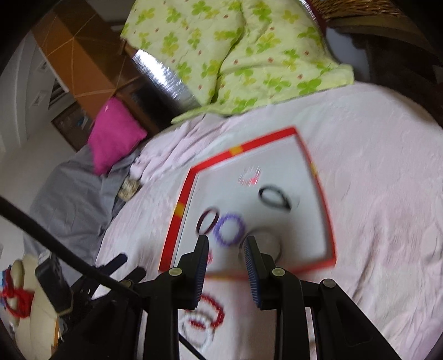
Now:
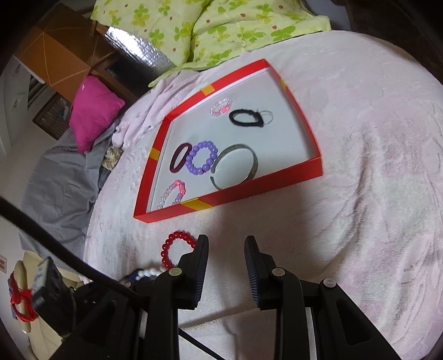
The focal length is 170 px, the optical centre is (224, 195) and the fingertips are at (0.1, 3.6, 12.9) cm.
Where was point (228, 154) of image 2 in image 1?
[255, 234]
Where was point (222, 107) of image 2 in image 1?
[251, 177]
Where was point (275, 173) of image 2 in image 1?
[298, 268]
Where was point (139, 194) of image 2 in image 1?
[164, 251]
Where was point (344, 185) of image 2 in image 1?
[349, 276]
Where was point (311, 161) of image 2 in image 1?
[328, 260]
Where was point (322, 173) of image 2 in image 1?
[334, 267]
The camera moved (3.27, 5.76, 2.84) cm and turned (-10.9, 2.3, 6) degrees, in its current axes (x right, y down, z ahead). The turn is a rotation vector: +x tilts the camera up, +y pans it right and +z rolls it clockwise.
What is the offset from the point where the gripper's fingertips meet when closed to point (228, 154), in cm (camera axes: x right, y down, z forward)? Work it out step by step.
In image 1: (255, 234)
Lens distortion: small
Corrected for the turn = (255, 234) rotated by (10.9, -2.3, -6) degrees = (249, 198)
Parallax in y = 198 − 154 = 44 px
Pixels from centre = 198 − 195 = 3 px
Depth = (focal length × move down − pixels from centre × move ahead) ÷ parallax = (170 × 5.76 − 3 × 2.84) ÷ 44 = (979.2 − 8.52) ÷ 44 = 970.68 ÷ 44 = 22.1 cm
Right of the camera = (x − centre x) × depth ÷ focal length = (228 − 224) × 22.1 ÷ 170 = 0.5 cm
Down from the camera = (y − centre y) × depth ÷ focal length = (154 − 195) × 22.1 ÷ 170 = -5.3 cm
Offset = (right, down, depth) − fingertips = (0.5, -5.3, 22.1) − (0.1, 3.6, 12.9) = (0.4, -8.9, 9.2) cm
Between the fingers? no
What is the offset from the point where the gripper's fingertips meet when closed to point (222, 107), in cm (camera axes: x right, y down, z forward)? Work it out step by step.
In image 1: (251, 177)
Lens distortion: too large to triangulate
Depth by eye ≈ 27.5 cm
Right of the camera ≈ -0.4 cm
Down from the camera ≈ -15.7 cm
Offset = (right, down, depth) − fingertips = (-0.4, -15.7, 27.5) − (0.1, 3.6, 12.9) = (-0.5, -19.3, 14.6) cm
Between the fingers? no
